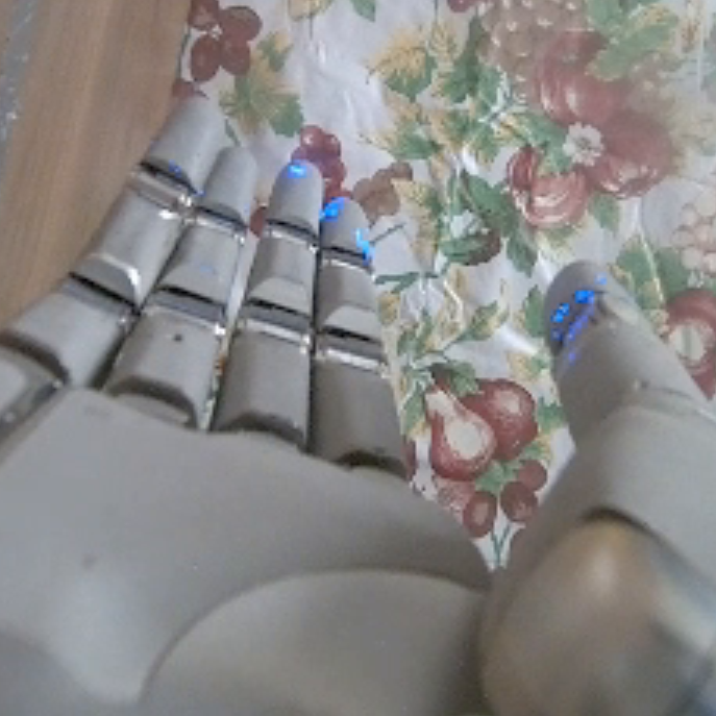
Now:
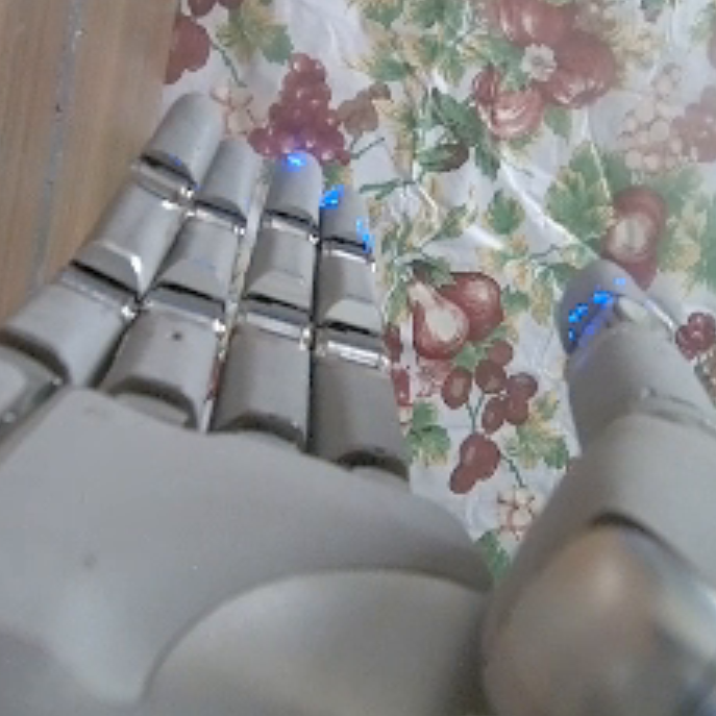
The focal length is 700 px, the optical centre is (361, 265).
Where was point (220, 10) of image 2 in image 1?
[224, 76]
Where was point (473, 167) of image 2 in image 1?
[506, 260]
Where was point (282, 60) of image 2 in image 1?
[292, 133]
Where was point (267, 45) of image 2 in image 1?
[275, 115]
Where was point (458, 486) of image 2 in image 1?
hidden
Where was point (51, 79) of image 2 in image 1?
out of view
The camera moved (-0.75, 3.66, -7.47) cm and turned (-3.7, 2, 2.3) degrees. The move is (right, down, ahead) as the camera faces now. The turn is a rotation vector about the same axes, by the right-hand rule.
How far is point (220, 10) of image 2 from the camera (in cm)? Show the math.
Match in image 1: (224, 76)
Lens distortion: small, but non-square pixels can throw off triangulation
Depth by eye ≈ 56.5 cm
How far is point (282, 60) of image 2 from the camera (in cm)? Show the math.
Match in image 1: (292, 133)
Lens distortion: small, but non-square pixels can throw off triangulation
Depth by eye ≈ 57.5 cm
